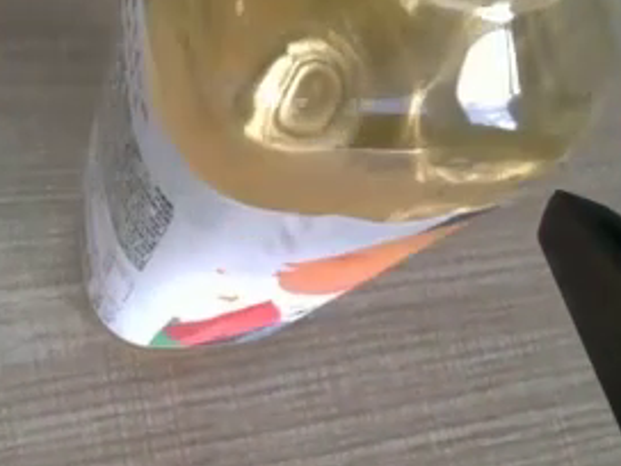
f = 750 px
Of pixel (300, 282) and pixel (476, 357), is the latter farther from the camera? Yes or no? Yes
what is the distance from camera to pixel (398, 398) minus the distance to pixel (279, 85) 14.9 centimetres
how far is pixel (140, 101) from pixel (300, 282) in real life 4.3 centimetres
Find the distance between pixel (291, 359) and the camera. 22.1 centimetres
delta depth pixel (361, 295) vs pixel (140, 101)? 13.5 centimetres
